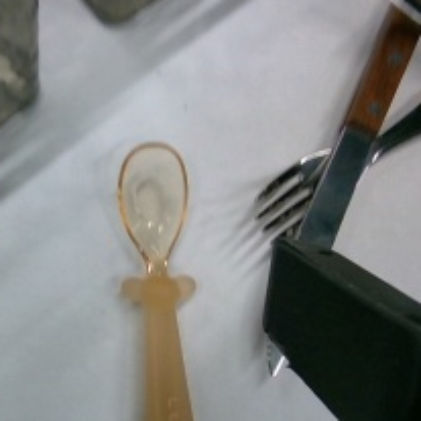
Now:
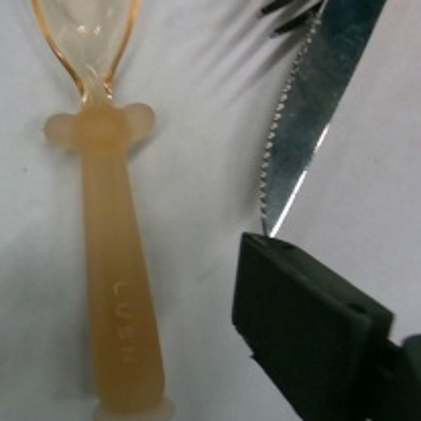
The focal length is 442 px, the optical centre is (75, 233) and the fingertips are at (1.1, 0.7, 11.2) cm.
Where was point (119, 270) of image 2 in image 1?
[171, 389]
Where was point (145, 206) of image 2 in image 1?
[187, 344]
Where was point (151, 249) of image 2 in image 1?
[191, 375]
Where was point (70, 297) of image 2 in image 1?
[129, 407]
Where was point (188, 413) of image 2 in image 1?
out of view
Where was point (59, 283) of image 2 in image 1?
[121, 395]
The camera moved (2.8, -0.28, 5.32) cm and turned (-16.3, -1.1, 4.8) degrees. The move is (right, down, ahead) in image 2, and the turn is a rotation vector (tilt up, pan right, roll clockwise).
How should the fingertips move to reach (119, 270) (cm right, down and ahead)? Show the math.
In image 1: (171, 389)
Lens distortion: small
Corrected for the turn = (171, 389) rotated by (16.3, 1.1, -4.8) degrees = (182, 249)
Parallax in x = 182 - 119 = 63 px
Pixels from centre = 182 - 75 = 107 px
Depth = (focal length · move right - pixels from centre · move ahead) / parallax = (442 · 2.8 - 107 · 5.32) / 63 = (1237.6 - 569.24) / 63 = 668.36 / 63 = 10.6 cm
Right of the camera = (x - centre x) · depth / focal length = (119 - 75) · 10.6 / 442 = 1.1 cm
Down from the camera = (y - centre y) · depth / focal length = (270 - 233) · 10.6 / 442 = 0.9 cm
Offset = (right, down, depth) - fingertips = (1.1, 0.9, 10.6) - (1.1, 0.7, 11.2) = (0.0, 0.2, -0.6) cm
Between the fingers? yes
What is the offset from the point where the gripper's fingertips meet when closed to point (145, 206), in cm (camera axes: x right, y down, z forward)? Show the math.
In image 1: (187, 344)
Lens distortion: small
Corrected for the turn = (187, 344) rotated by (16.3, 1.1, -4.8) degrees = (197, 207)
Parallax in x = 197 - 145 = 52 px
Pixels from centre = 197 - 75 = 122 px
Depth = (focal length · move right - pixels from centre · move ahead) / parallax = (442 · 2.8 - 122 · 5.32) / 52 = (1237.6 - 649.04) / 52 = 588.56 / 52 = 11.3 cm
Right of the camera = (x - centre x) · depth / focal length = (145 - 75) · 11.3 / 442 = 1.8 cm
Down from the camera = (y - centre y) · depth / focal length = (206 - 233) · 11.3 / 442 = -0.7 cm
Offset = (right, down, depth) - fingertips = (1.8, -0.7, 11.3) - (1.1, 0.7, 11.2) = (0.7, -1.4, 0.1) cm
Between the fingers? maybe
